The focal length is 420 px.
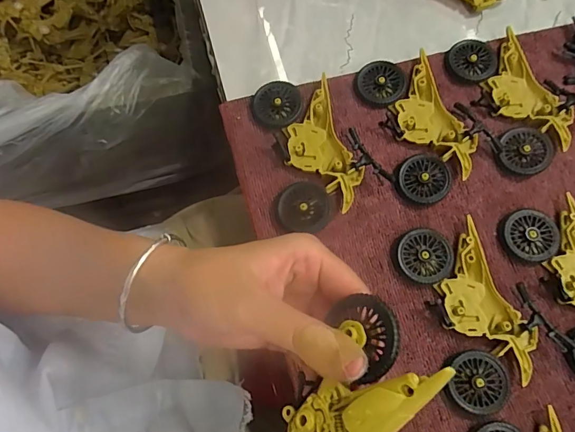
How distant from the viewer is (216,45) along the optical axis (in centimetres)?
34.4

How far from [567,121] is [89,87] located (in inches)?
17.05

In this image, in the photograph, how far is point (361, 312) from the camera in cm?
19.3

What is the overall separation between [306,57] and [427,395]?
0.27 m

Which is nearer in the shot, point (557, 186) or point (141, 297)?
point (141, 297)

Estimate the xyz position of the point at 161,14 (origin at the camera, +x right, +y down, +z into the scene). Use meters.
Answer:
(-0.197, -0.314, 0.658)

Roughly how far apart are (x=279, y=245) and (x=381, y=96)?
0.538 ft

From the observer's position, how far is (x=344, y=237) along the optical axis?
0.29 m

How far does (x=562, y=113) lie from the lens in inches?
12.22

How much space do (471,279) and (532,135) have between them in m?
0.12

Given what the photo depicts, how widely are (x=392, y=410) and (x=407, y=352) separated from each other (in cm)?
12.2

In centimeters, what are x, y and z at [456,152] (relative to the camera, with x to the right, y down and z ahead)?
(12.1, -4.5, 30.3)

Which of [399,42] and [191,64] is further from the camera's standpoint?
[191,64]

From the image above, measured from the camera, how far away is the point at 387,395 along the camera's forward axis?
16.2cm

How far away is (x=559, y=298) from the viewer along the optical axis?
0.28 meters

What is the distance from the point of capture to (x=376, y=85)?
0.32 metres

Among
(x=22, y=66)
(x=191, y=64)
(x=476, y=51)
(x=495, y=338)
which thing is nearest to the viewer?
(x=495, y=338)

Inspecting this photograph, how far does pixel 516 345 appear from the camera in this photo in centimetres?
26.6

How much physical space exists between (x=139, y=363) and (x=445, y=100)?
1.075 feet

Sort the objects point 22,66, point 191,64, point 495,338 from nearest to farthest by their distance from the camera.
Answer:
point 495,338
point 191,64
point 22,66

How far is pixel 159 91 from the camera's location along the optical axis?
17.48 inches

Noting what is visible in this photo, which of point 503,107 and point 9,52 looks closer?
point 503,107

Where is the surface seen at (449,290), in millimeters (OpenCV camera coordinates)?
(107, 49, 278)
